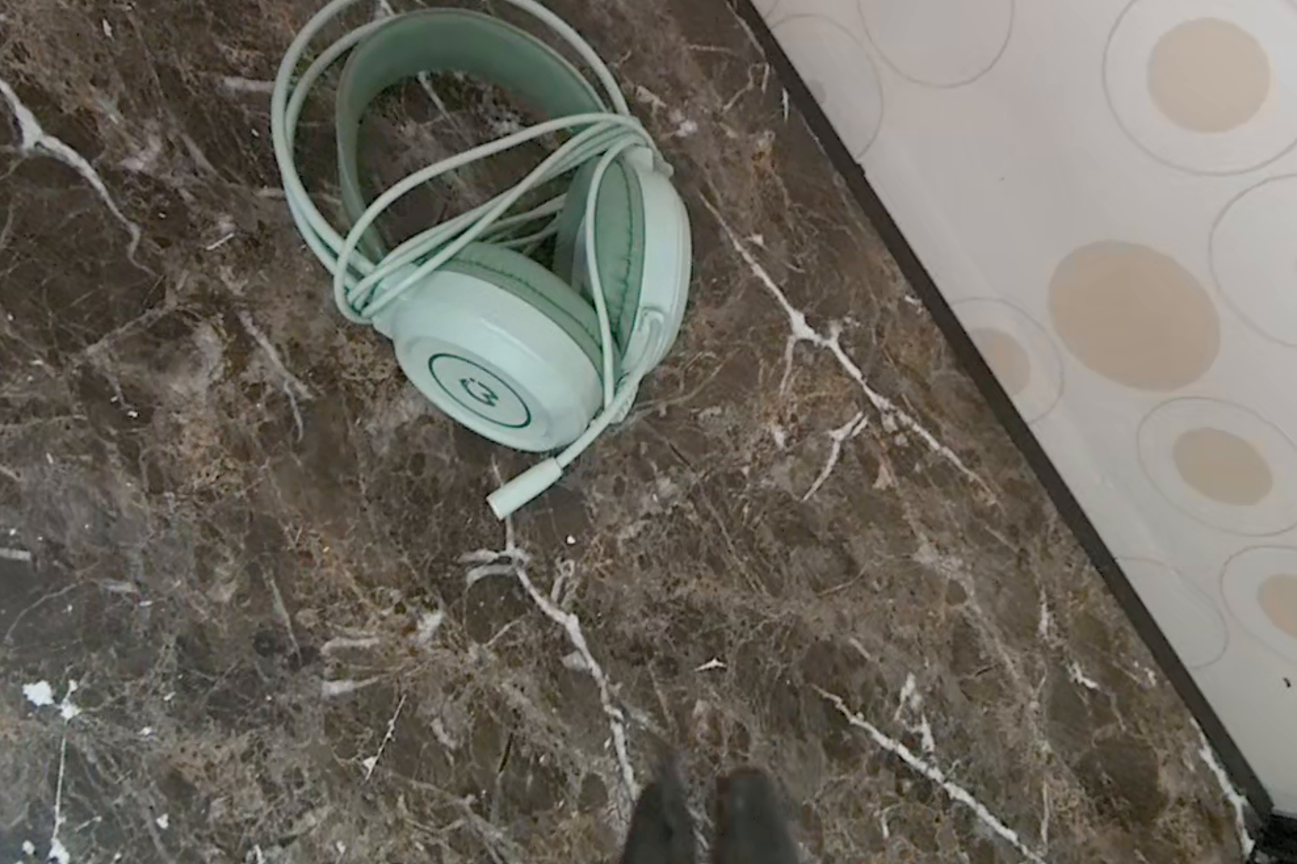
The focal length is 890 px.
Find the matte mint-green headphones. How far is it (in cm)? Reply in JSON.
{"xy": [529, 302], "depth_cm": 36.6}
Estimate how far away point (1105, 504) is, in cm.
65.0
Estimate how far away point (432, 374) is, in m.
0.403
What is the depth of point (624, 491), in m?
0.473
